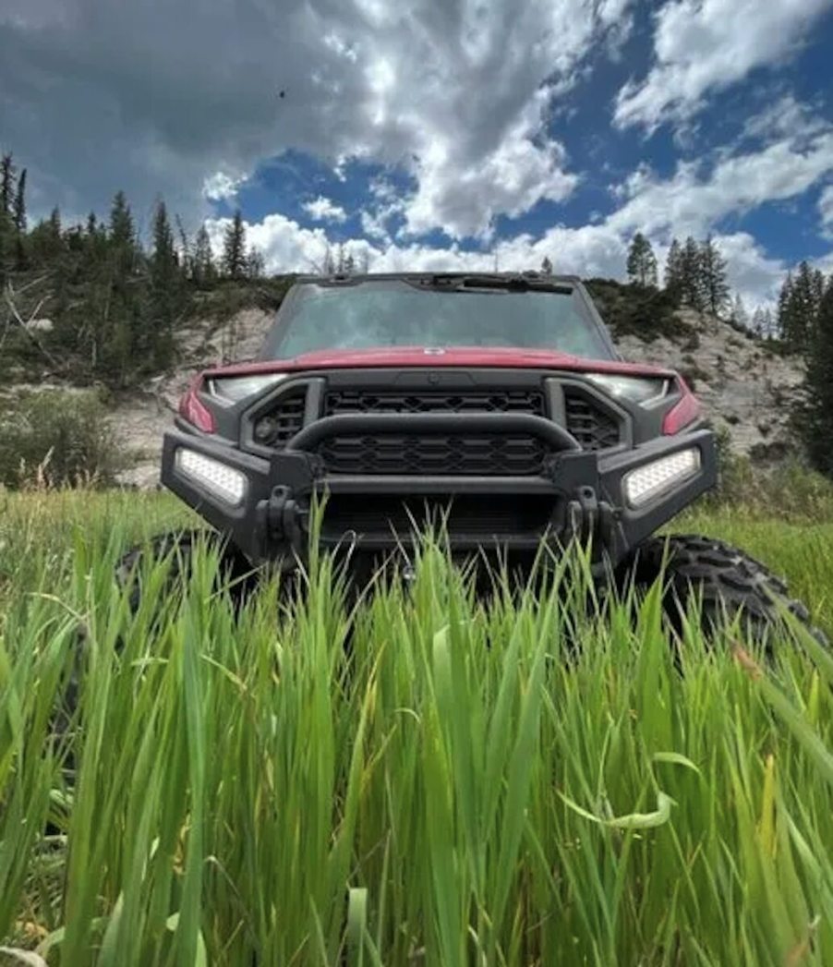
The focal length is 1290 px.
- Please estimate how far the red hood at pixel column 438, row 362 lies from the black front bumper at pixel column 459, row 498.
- 1.3 feet
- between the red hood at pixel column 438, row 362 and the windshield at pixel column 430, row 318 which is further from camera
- the windshield
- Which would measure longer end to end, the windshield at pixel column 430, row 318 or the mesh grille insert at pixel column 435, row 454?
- the windshield
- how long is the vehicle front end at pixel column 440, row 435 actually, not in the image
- 4.8 feet
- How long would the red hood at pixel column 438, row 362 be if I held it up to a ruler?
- 4.3 feet
